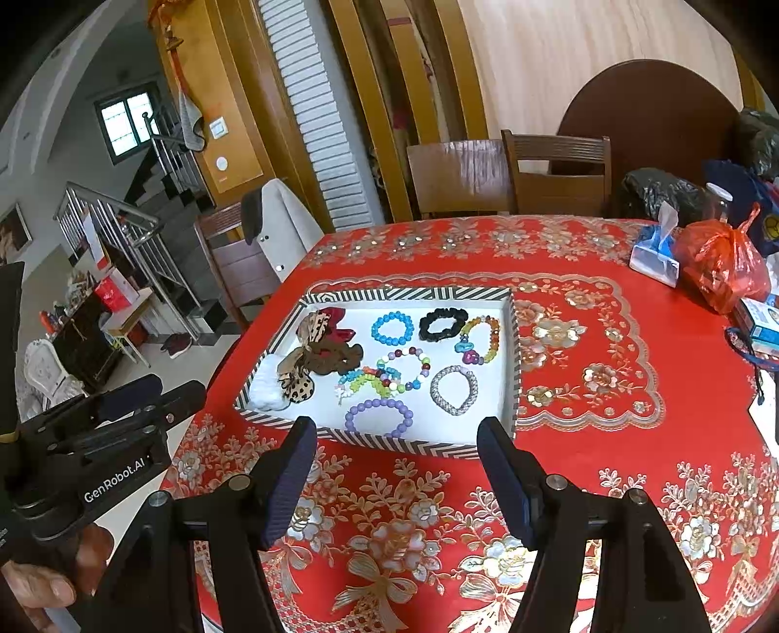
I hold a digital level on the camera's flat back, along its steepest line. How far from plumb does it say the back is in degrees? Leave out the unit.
38
